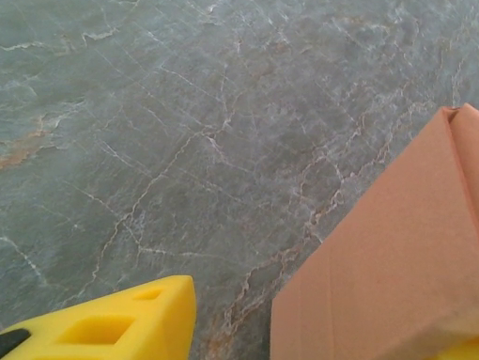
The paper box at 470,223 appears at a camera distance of 0.058 m.
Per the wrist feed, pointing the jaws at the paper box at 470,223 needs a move up.
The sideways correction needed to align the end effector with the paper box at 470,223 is 0.029 m to the right.
